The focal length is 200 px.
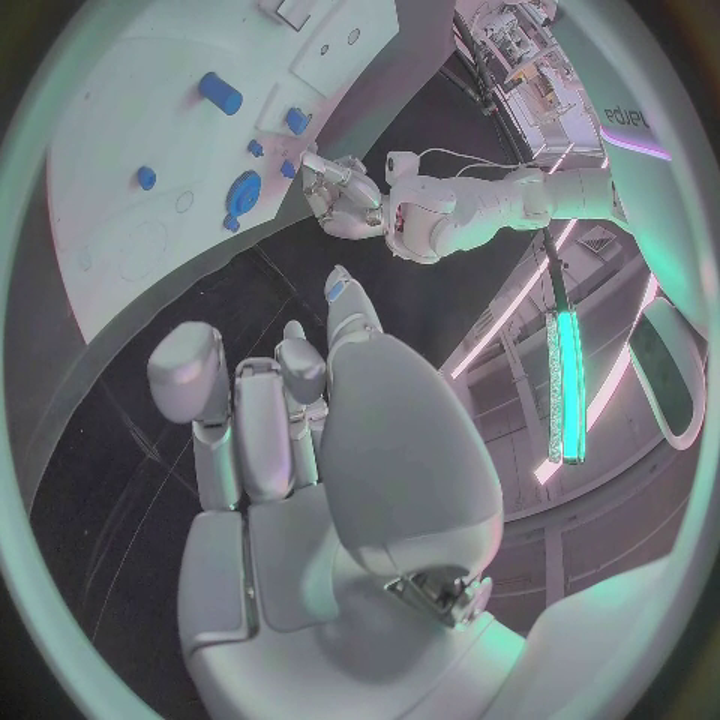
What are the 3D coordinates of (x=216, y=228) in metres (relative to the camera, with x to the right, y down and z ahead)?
(-0.205, -0.156, 0.235)

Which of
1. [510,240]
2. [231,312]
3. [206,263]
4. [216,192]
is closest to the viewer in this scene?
[216,192]

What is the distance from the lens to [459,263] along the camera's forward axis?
109.1 cm

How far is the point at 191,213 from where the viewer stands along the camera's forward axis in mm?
168

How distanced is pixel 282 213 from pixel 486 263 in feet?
4.069

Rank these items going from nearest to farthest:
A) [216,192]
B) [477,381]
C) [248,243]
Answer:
[216,192]
[248,243]
[477,381]

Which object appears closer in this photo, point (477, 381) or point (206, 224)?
point (206, 224)

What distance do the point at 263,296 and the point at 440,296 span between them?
3.319ft

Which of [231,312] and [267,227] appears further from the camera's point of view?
[231,312]

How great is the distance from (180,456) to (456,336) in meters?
1.547

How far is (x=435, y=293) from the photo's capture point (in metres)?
1.173

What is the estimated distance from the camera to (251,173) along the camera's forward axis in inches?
8.34

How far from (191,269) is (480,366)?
11.331ft

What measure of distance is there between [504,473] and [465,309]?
2101 millimetres

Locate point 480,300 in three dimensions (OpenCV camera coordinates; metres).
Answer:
(0.846, -0.312, 1.173)

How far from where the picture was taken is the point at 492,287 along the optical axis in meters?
1.138

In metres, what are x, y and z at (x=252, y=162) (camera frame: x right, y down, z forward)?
(-0.138, -0.215, 0.205)

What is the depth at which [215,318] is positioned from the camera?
25.92 inches

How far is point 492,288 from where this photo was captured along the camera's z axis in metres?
1.139

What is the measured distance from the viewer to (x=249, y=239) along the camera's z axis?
0.361m

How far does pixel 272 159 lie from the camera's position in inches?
9.28

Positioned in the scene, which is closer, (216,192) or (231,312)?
(216,192)

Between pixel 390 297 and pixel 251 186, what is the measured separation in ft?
3.434
